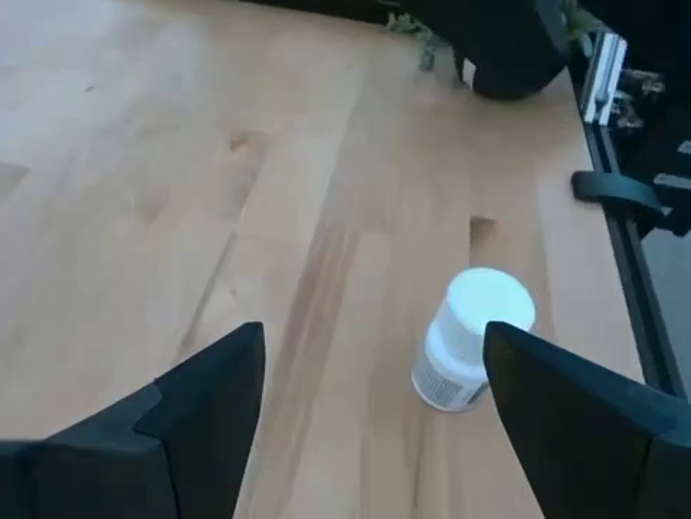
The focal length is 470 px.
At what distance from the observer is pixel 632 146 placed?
1.598ft

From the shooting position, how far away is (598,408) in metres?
0.068

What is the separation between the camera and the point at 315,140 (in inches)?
13.34

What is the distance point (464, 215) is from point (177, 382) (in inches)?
10.09

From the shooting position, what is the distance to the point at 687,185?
1.638ft

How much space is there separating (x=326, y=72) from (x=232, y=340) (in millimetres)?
354

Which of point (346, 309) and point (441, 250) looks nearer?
point (346, 309)

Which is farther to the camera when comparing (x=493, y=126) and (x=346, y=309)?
(x=493, y=126)

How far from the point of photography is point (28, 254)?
0.250 meters

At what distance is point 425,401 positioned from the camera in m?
0.219

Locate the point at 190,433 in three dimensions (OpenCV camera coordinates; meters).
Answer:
(-0.022, 0.025, 0.065)

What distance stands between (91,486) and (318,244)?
234 mm

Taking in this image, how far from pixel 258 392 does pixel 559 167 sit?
0.318m

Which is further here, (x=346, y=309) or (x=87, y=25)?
(x=87, y=25)

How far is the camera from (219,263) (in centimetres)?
26.0

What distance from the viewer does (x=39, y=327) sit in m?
0.223

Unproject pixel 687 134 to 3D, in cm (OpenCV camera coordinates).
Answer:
(33.7, -12.3, 46.4)
